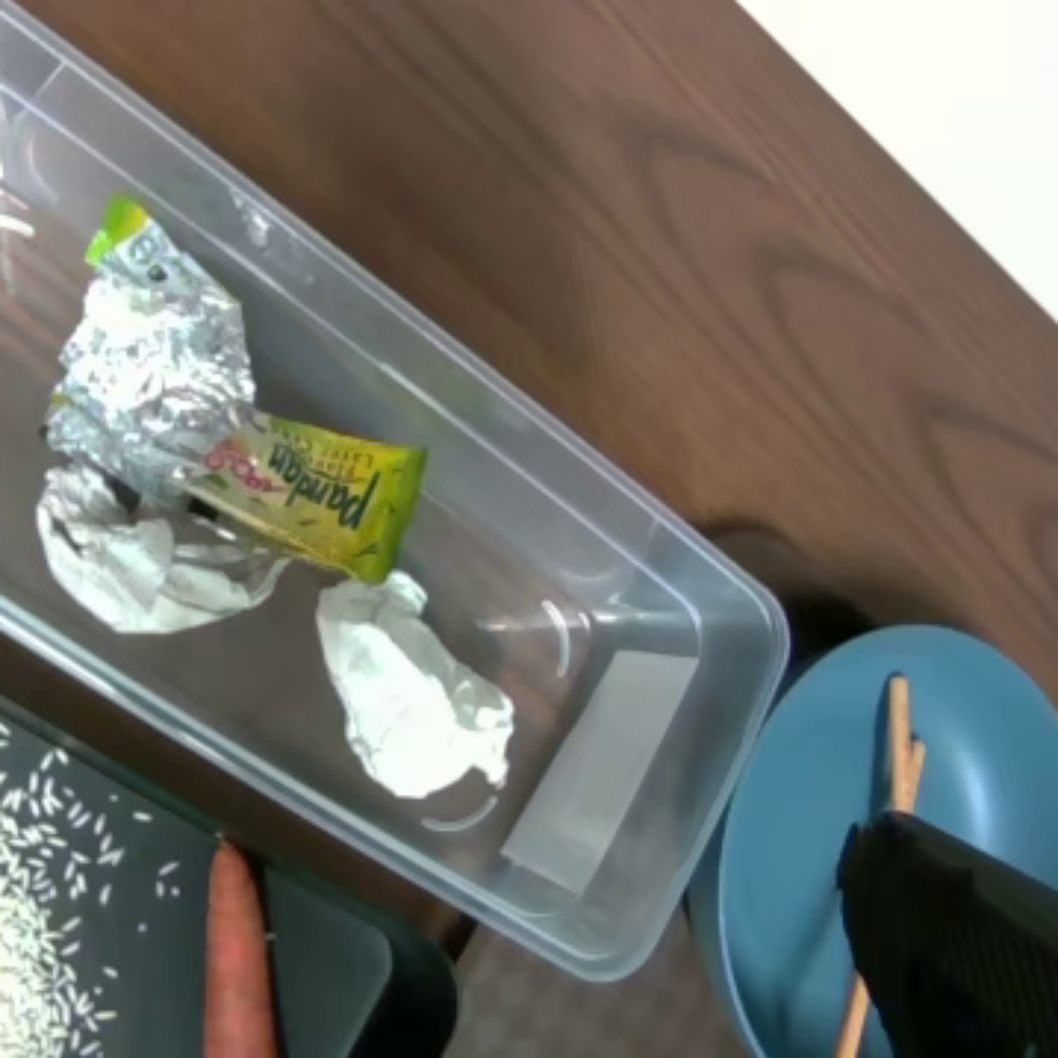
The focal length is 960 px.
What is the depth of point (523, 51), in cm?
41.4
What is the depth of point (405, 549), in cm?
37.0
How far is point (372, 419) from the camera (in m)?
0.34
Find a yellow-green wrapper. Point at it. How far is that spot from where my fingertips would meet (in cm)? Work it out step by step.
Where the fingertips would meet: pixel (379, 868), depth ≈ 9.5 cm
Yellow-green wrapper: pixel (313, 484), depth ≈ 32.2 cm
Forward = object depth - fingertip depth = 32.2 - 9.5 = 22.7 cm
Right of the fingertips ≈ -2.4 cm
Down from the fingertips ≈ -4.9 cm
Total distance = √(forward² + right² + down²) = √(22.7² + (-2.4)² + (-4.9)²) = 23.3 cm
